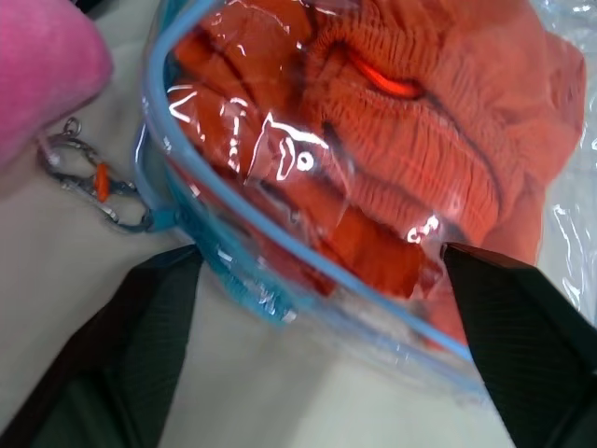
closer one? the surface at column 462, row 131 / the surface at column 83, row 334 surface at column 83, row 334
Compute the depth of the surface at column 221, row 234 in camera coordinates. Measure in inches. 3.9
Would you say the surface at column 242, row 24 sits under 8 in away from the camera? yes
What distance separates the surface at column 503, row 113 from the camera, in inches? 4.7
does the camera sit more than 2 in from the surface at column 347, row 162 yes
